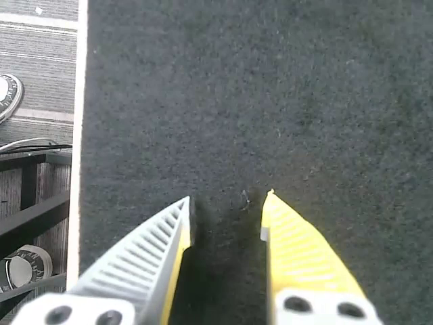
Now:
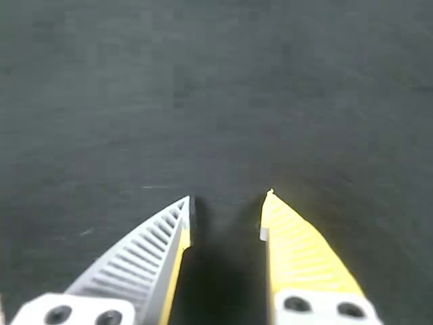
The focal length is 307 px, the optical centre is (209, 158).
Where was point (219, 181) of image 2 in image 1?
[321, 212]
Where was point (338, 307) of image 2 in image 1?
on the gripper
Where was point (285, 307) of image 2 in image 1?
on the gripper
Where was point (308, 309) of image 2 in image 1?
on the gripper
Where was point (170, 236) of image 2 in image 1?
on the gripper
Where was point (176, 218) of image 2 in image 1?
on the gripper
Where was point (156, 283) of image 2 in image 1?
on the gripper
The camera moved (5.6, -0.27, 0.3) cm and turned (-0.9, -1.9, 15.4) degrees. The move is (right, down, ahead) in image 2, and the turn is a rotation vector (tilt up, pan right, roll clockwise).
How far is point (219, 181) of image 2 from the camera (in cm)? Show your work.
Match in image 1: (321, 212)
Lens distortion: small
Without the rotation = (321, 212) rotated by (0.9, 1.9, -15.4) degrees = (342, 174)
Shift in x = 342 - 219 = 123 px
Pixels from centre = 342 - 209 = 133 px
Depth = (focal length * move right - pixels from centre * move ahead) / shift = (307 * 5.6 - 133 * 0.3) / 123 = (1719.2 - 39.9) / 123 = 1679.3 / 123 = 13.7 cm
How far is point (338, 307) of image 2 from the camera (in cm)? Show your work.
Match in image 1: it moves with the camera, so can't triangulate
Depth by eye ≈ 7.4 cm
